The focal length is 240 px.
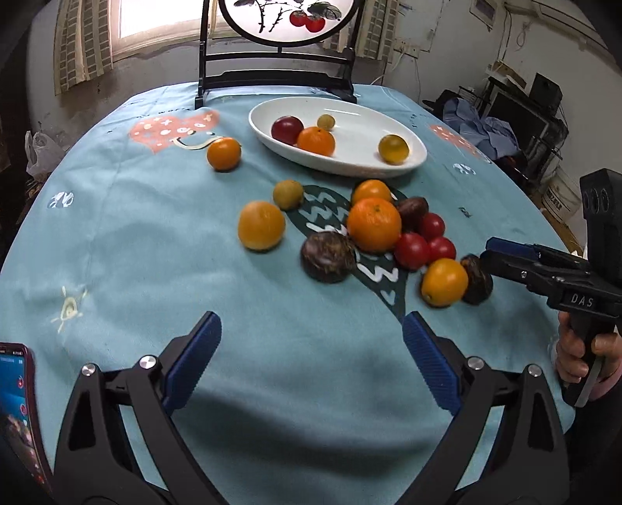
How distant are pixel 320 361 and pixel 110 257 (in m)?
0.188

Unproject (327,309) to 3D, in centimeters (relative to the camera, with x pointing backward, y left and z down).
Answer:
(-15.9, -1.1, 4.3)

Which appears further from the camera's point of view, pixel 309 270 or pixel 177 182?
pixel 177 182

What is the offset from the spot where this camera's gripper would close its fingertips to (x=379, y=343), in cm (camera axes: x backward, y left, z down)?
(-1.5, -4.6, 3.0)

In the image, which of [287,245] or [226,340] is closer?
[226,340]

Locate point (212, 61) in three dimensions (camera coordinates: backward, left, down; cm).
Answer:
(-77.0, 44.3, -83.1)

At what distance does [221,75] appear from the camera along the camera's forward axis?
400mm

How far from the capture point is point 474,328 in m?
0.159

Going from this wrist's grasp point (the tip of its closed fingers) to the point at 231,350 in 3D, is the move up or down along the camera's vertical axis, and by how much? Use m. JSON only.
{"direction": "down", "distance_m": 0.029}

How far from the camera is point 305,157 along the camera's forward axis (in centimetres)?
22.7

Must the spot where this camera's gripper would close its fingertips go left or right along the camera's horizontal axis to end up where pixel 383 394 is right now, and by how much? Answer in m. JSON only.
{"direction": "right", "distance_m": 0.045}

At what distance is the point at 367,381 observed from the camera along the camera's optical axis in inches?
5.05

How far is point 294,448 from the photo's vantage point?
9.6 cm

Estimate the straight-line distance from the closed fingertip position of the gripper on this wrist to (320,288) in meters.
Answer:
0.039

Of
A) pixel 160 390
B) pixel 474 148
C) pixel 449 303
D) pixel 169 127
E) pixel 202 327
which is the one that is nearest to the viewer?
pixel 160 390

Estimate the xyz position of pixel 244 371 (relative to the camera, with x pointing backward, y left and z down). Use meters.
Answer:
(-0.123, 0.039, 0.074)

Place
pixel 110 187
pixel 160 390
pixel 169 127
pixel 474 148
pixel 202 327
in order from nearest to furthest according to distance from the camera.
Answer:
pixel 160 390 → pixel 202 327 → pixel 110 187 → pixel 169 127 → pixel 474 148

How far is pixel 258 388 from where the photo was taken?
11.8 centimetres

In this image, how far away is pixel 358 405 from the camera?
0.118m

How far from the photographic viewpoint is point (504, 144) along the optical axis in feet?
2.632

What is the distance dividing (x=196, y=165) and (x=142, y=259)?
0.443 feet

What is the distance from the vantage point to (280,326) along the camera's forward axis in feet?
0.478

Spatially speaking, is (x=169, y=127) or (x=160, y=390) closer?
(x=160, y=390)

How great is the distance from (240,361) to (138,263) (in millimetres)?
113

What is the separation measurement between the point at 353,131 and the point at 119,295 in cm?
38.2

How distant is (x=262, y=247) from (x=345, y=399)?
0.119 metres

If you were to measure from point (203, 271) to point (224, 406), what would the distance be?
0.316 feet
